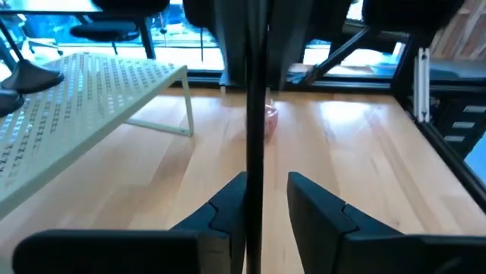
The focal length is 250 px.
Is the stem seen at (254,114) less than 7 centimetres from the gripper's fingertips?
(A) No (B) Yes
(B)
